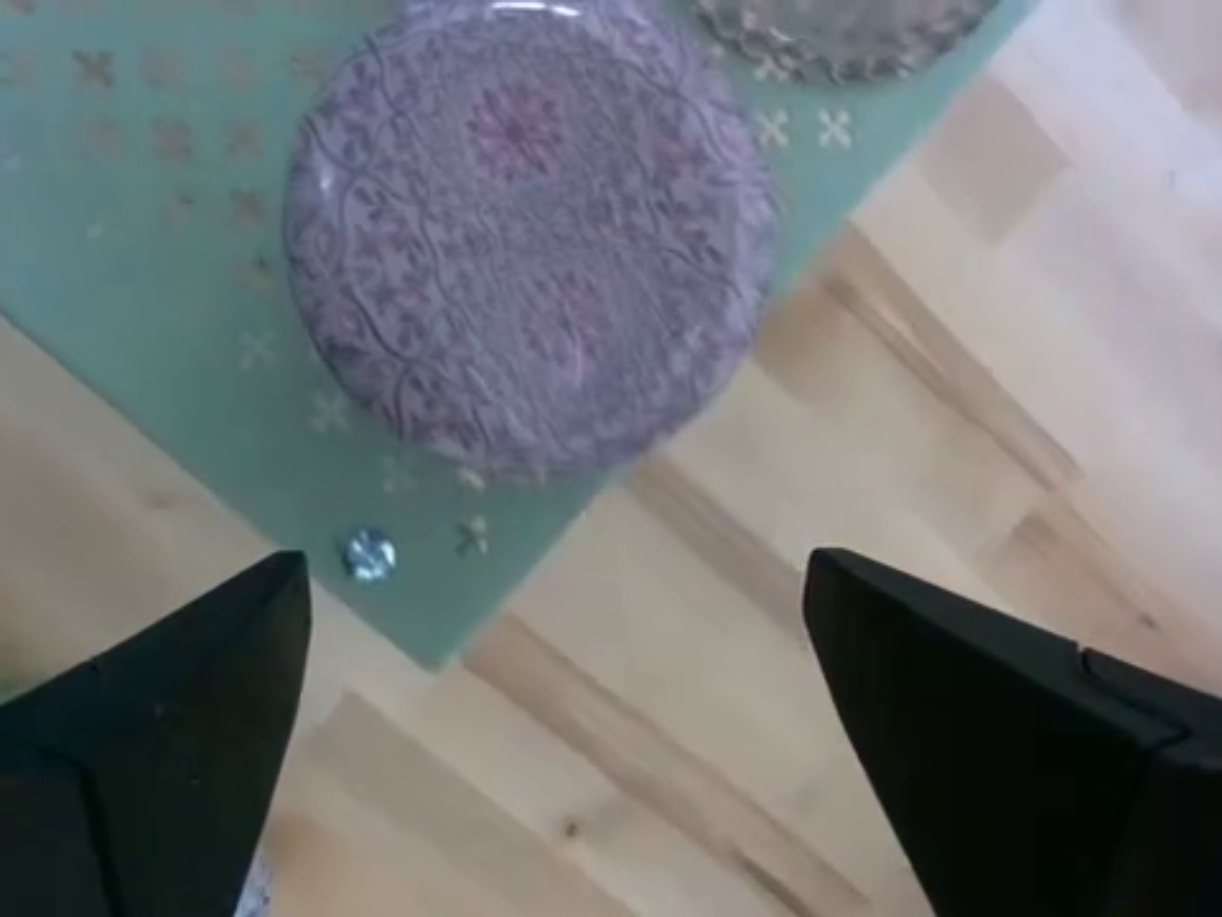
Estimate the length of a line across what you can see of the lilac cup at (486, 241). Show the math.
Physical span ~ 6.1 cm
Endpoints: (283, 241), (775, 241)
Span in pixels = 775 - 283 = 492 px
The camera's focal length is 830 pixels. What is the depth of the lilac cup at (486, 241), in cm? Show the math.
Distance from the camera = focal length * physical span / span in pixels = 830 * 6.1 / 492 = 10.3 cm
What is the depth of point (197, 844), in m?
0.07
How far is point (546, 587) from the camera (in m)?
0.29
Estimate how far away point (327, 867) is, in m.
0.29
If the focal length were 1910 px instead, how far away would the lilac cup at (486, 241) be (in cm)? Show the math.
Distance from the camera = focal length * physical span / span in pixels = 1910 * 6.1 / 492 = 23.7 cm
